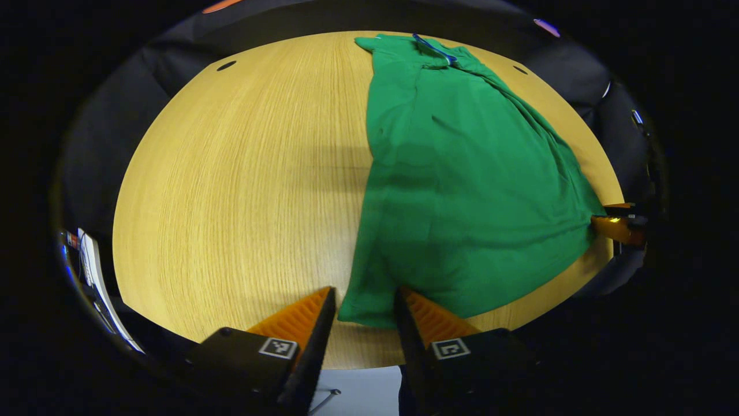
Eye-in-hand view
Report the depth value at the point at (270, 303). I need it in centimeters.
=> 11.7 centimeters
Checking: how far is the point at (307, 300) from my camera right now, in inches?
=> 4.2 inches
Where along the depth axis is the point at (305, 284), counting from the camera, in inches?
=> 4.9 inches
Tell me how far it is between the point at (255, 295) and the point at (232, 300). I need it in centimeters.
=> 3.0 centimeters
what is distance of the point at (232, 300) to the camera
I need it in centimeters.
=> 11.3 centimeters
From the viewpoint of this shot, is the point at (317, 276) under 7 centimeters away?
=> no
